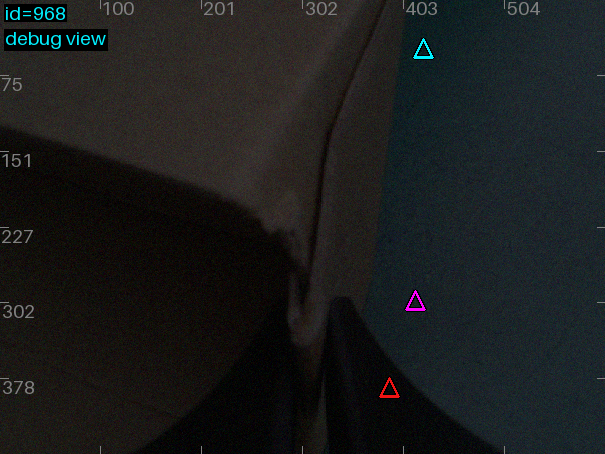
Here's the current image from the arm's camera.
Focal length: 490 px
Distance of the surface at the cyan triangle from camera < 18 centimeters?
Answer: No.
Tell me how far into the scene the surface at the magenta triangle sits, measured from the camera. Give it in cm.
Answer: 26.2
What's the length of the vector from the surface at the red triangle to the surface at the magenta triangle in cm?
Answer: 18.6
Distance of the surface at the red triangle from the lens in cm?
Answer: 8.2
